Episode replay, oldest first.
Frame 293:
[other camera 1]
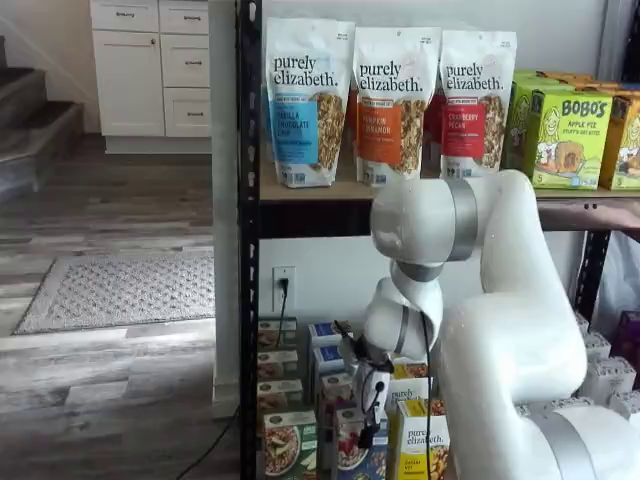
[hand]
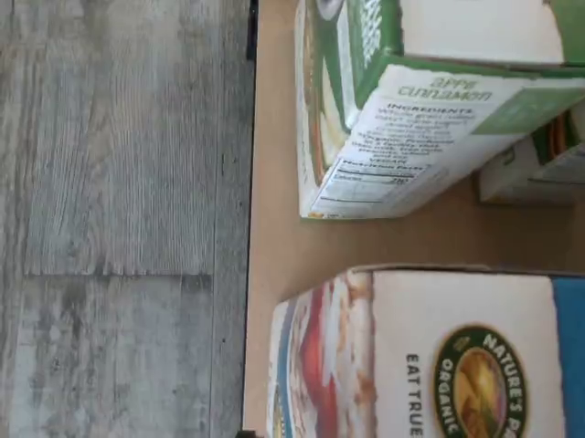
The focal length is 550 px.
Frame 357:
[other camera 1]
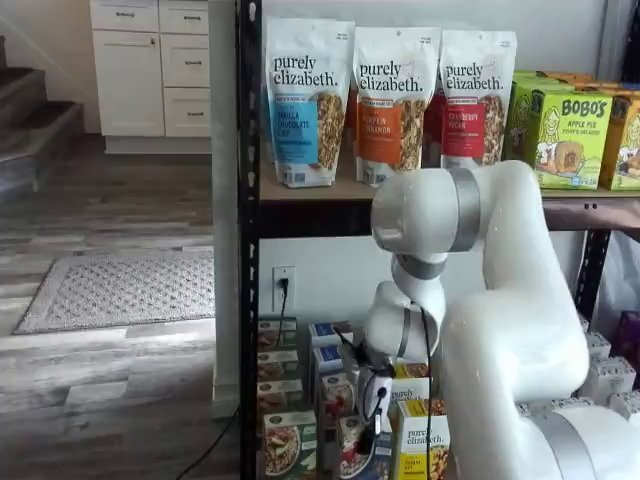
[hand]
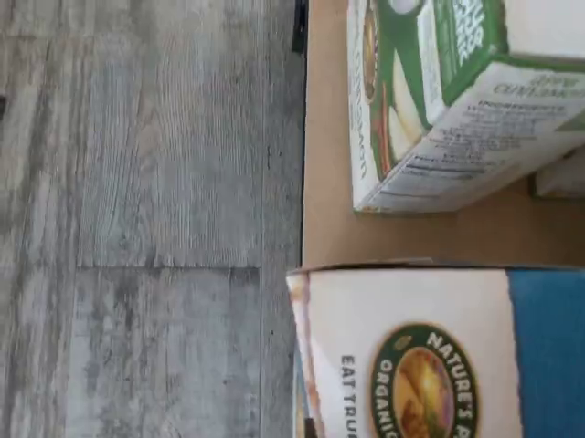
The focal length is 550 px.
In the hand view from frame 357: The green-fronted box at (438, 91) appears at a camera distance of 16.8 cm.
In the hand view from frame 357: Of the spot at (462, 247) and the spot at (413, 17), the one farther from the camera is the spot at (462, 247).
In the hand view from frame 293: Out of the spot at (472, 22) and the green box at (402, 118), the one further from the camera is the green box at (402, 118).
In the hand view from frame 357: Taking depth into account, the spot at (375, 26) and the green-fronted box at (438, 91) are 9.3 cm apart.
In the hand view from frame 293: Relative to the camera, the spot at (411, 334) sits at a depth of 11.1 cm.
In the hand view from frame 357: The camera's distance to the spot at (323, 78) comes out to 34.6 cm.
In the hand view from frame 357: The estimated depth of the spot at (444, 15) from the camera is 16.0 cm.
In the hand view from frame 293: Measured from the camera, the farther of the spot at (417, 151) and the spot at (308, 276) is the spot at (308, 276).
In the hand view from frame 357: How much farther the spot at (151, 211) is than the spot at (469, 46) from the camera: 26.6 cm.
